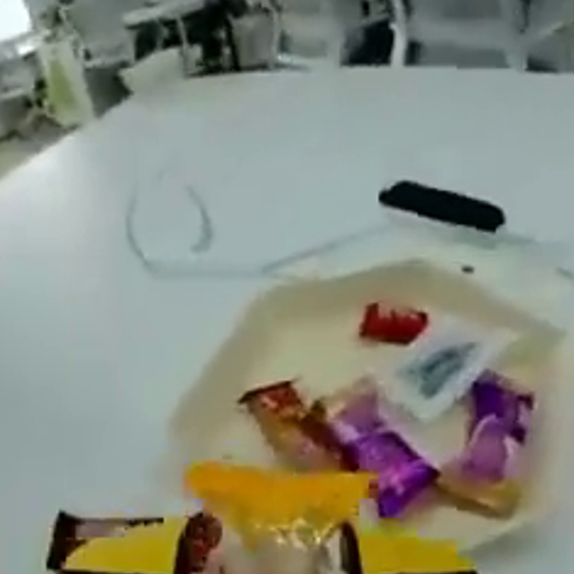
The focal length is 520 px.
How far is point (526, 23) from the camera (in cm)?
132.3
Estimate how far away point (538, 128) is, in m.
0.55
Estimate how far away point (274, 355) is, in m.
0.32
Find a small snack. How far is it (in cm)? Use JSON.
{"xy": [296, 433], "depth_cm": 25.8}
